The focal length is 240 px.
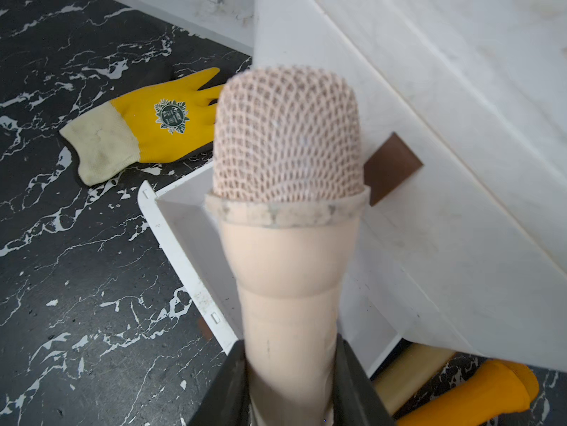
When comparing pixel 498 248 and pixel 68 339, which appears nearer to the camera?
pixel 498 248

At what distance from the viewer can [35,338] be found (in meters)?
0.241

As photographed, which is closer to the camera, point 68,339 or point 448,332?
point 448,332

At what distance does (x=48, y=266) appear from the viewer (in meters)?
0.263

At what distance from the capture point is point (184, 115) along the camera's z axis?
31.8 centimetres

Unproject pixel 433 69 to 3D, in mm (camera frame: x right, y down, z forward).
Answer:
(55, -49, 85)

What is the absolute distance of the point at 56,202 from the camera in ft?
0.933

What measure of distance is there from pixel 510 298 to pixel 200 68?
43.6cm

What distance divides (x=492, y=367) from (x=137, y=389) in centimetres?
39.1

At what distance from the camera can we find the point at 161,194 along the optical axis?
23.2 cm

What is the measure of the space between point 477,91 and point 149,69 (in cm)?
41.7

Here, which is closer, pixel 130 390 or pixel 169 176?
pixel 130 390

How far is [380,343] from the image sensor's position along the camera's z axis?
0.785ft

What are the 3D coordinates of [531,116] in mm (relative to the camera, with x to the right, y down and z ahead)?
(79, -29, 73)

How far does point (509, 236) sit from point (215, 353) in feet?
0.881

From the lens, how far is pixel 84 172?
0.920ft

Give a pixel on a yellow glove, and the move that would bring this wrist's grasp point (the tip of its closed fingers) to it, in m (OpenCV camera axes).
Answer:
(153, 125), offset (-0.170, -0.153, 0.213)

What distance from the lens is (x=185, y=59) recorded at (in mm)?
378
